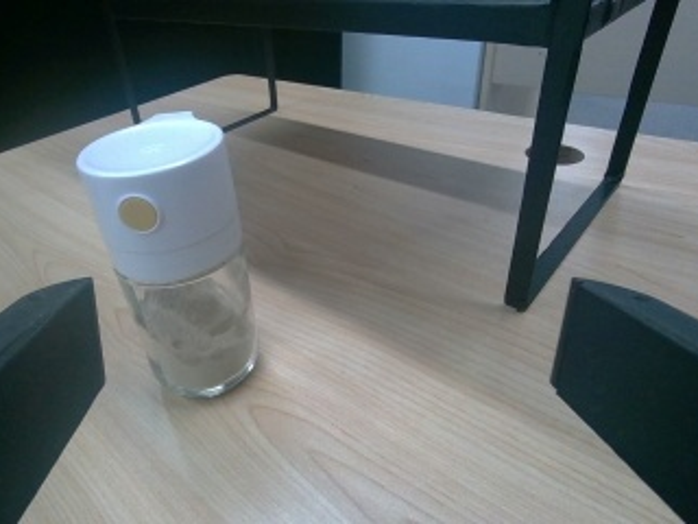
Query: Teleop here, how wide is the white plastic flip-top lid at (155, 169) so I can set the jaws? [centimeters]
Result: 6.4
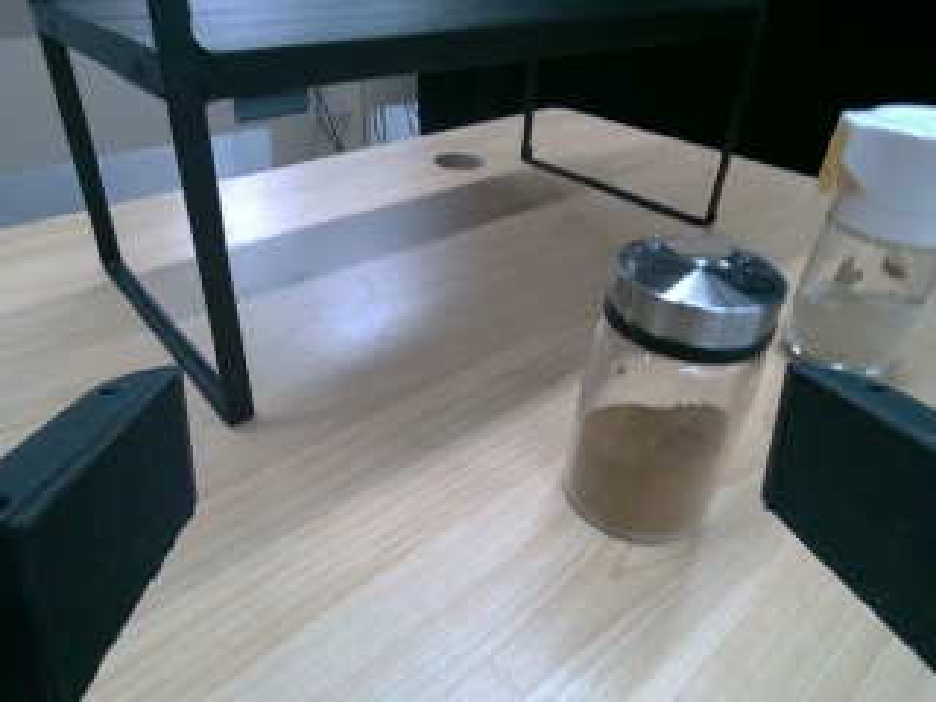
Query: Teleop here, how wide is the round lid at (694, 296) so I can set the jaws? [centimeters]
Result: 5.3
